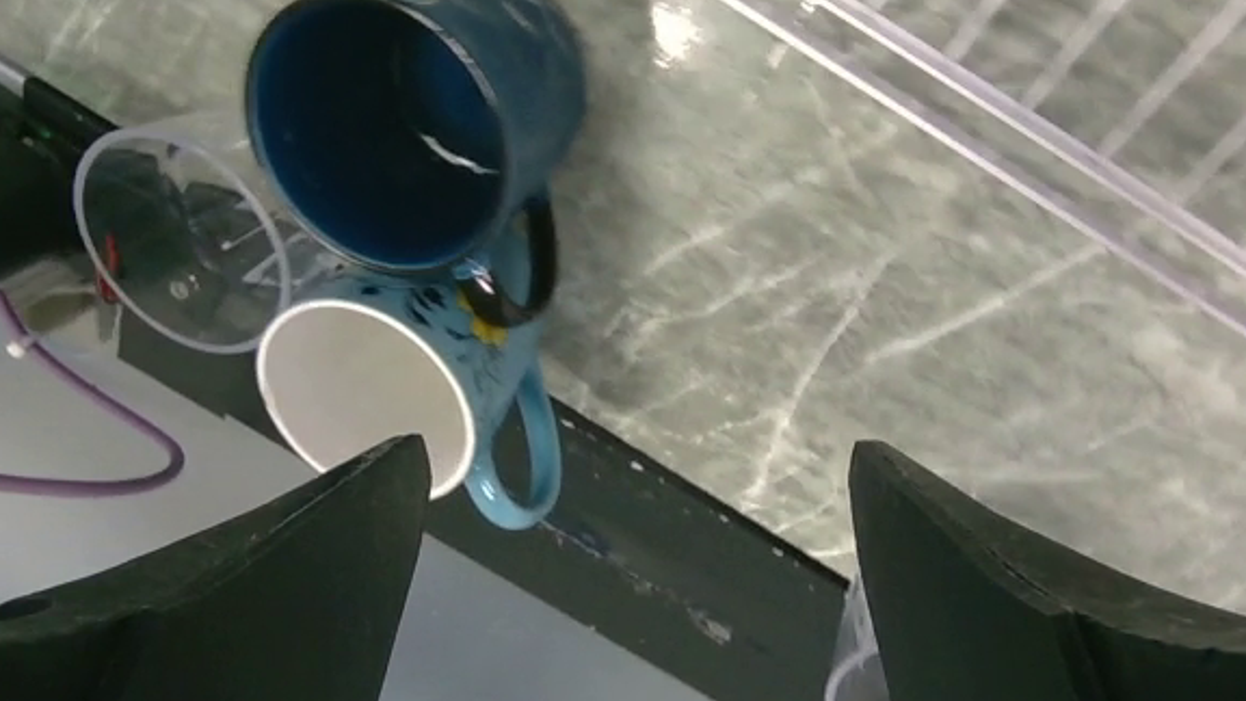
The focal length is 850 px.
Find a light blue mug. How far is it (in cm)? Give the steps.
Location: (375, 358)
Endpoints: (262, 335), (557, 428)
Apparent size = sqrt((557 - 262)**2 + (428 - 335)**2) = 309 px
Physical size ~ 12.0 cm
Depth = focal length * physical size / apparent size = 850 * 12.0 / 309 = 33.0 cm
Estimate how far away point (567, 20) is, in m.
0.309
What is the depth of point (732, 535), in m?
0.413
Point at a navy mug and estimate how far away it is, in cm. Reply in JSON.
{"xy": [414, 102], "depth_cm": 33.0}
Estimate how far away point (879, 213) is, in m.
0.317
